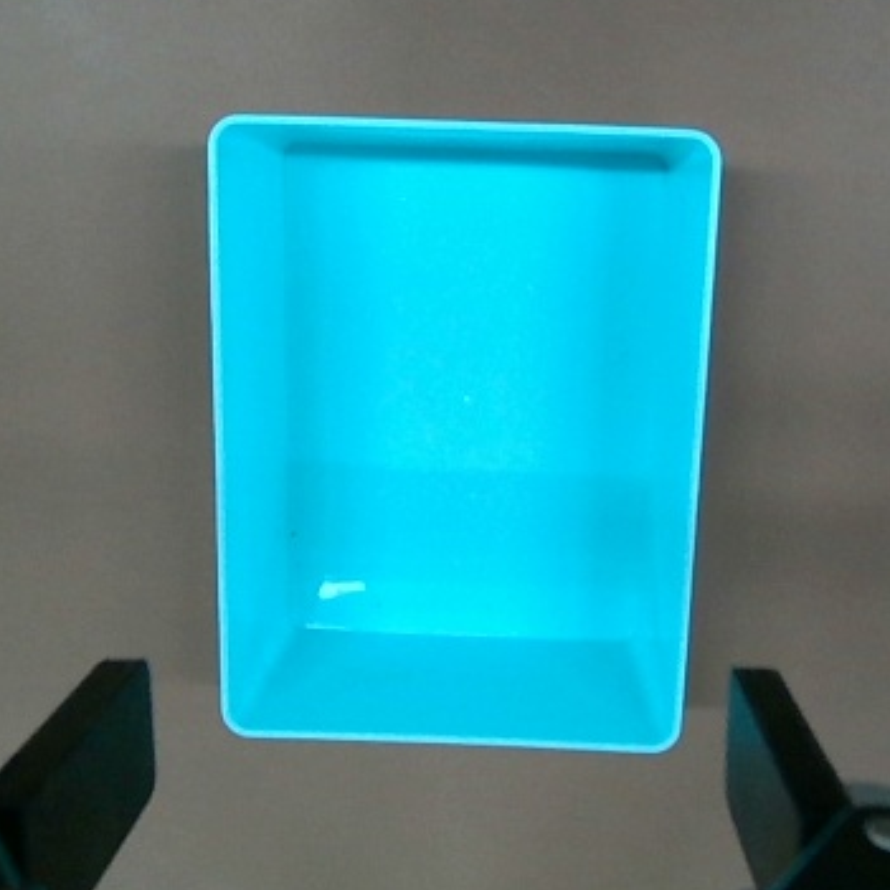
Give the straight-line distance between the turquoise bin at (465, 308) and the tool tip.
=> 16.3 in
